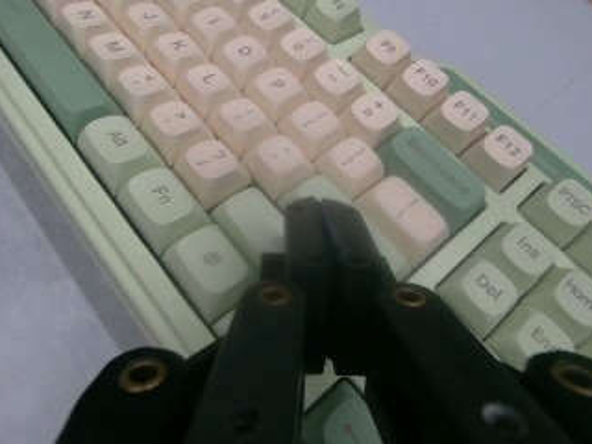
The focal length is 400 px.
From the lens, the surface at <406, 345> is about 2.4 inches away.
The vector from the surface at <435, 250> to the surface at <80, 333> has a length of 4.2 inches.
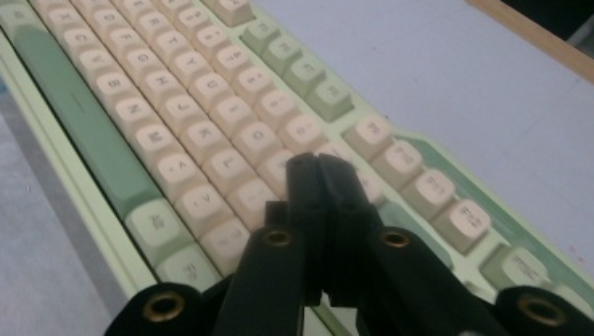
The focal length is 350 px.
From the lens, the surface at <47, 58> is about 6.4 inches away.
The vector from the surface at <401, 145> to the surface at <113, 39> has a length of 6.0 inches.
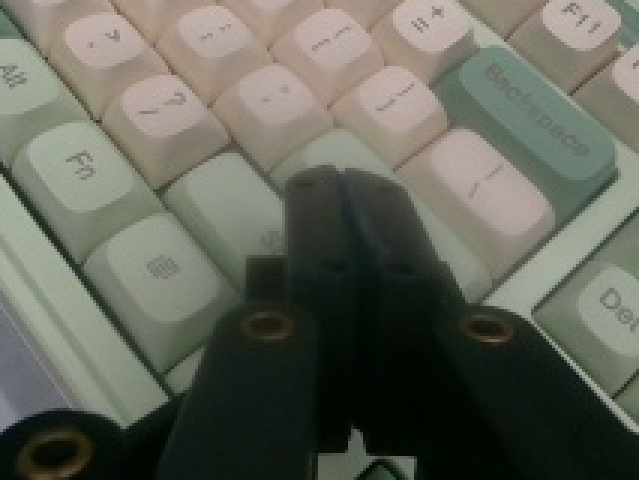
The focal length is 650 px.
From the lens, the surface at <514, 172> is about 4.8 inches away.
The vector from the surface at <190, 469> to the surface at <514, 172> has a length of 3.5 inches.
